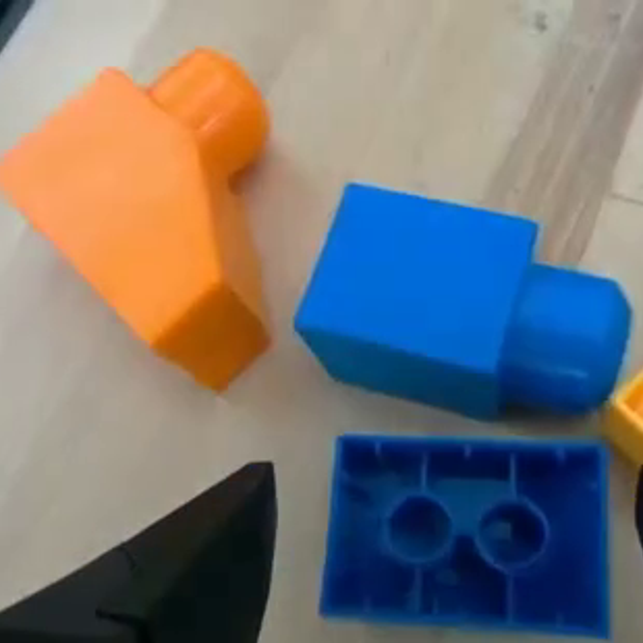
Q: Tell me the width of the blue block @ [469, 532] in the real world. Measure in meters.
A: approx. 0.031 m
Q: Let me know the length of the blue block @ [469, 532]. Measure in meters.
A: approx. 0.048 m
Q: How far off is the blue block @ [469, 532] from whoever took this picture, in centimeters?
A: approx. 11.5 cm
